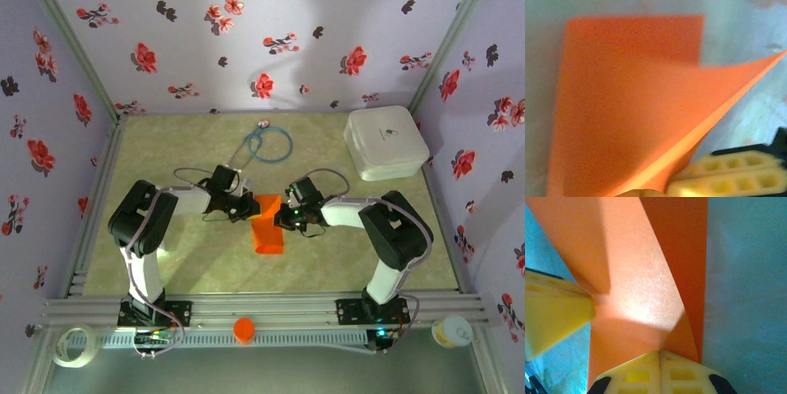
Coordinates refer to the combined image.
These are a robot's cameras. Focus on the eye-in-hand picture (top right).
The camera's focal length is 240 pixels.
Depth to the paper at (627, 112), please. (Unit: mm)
~95 mm
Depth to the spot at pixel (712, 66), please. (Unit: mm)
~150 mm
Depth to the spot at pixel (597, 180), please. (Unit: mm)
~90 mm
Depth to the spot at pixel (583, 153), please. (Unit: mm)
~82 mm
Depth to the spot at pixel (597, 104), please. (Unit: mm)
~82 mm
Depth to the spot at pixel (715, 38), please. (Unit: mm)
~144 mm
